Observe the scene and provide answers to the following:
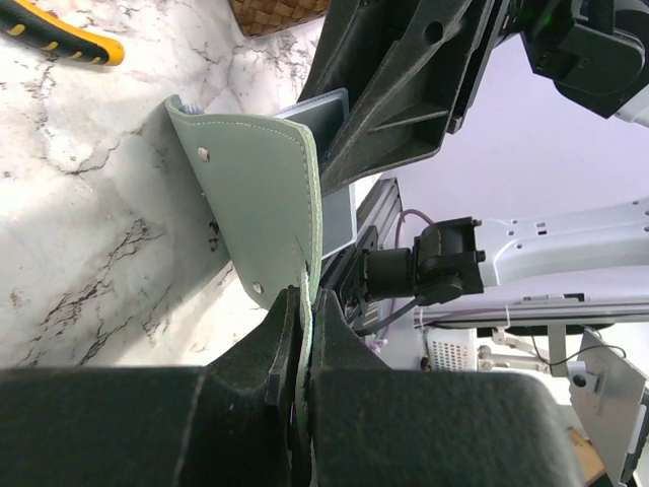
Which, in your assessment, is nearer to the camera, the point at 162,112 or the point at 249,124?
the point at 249,124

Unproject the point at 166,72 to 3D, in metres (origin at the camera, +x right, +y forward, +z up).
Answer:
(-0.089, 0.219, 0.098)

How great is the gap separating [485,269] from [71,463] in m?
0.43

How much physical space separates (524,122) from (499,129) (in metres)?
0.04

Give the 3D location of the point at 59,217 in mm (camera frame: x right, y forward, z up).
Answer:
(-106, 155, 12)

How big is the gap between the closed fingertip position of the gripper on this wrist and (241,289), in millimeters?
131

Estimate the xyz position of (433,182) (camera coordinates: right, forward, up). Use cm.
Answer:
(19.8, 74.5, 12.4)

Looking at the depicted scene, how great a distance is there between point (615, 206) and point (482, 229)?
126mm

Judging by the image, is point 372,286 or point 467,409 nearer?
point 467,409

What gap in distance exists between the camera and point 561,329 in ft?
2.63

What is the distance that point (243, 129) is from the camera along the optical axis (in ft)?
0.43

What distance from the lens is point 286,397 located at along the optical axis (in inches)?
3.10

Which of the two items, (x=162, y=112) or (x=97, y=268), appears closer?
(x=97, y=268)

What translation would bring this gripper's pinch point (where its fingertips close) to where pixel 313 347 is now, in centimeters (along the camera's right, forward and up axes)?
(0.4, -5.9, -0.4)

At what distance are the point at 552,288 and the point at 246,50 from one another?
2.380 ft

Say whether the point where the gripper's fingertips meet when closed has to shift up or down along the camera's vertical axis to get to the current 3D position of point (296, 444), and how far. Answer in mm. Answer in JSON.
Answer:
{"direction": "down", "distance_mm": 27}

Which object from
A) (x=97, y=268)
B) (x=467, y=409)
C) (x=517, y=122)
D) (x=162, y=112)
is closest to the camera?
(x=467, y=409)

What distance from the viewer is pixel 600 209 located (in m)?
0.39

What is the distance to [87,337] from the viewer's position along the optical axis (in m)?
0.16

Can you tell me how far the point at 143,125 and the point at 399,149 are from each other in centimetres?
13.1

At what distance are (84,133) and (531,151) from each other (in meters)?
0.69

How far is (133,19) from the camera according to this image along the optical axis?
0.655 feet

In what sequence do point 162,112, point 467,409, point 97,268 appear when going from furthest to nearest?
point 162,112 → point 97,268 → point 467,409

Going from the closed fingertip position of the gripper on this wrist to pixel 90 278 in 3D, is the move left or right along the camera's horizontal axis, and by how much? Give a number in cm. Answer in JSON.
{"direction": "left", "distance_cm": 9.3}

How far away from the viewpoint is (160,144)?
21.1cm

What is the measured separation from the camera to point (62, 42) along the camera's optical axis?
0.15 m

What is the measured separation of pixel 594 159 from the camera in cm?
65.0
